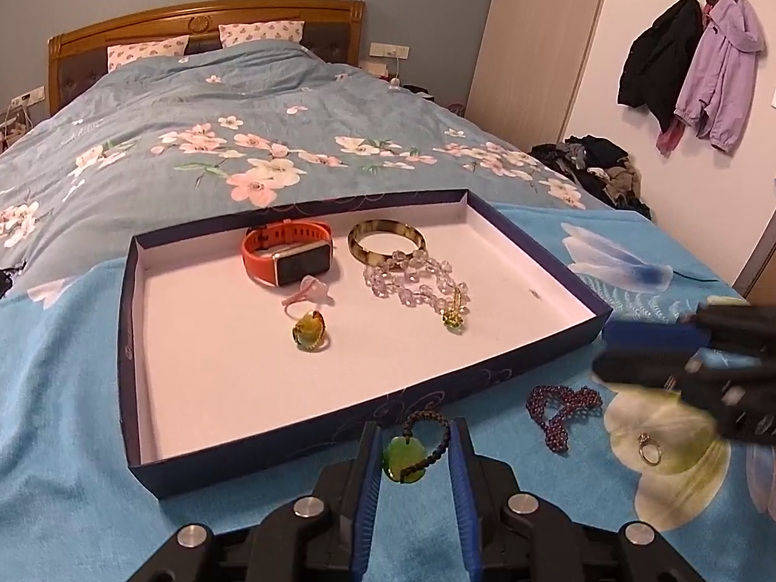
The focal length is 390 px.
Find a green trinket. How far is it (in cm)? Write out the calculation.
Position in the image: (403, 451)
Edges: (403, 483), (406, 438)
Apparent span = sqrt((406 - 403)^2 + (483 - 438)^2) = 45 px
Actual span: about 1.5 cm
Depth = focal length * actual span / apparent span = 390 * 1.5 / 45 = 13.0 cm
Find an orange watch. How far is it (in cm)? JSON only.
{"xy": [305, 255], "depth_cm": 24.4}
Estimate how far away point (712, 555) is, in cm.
14.9
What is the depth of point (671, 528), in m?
0.165
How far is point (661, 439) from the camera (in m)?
0.211
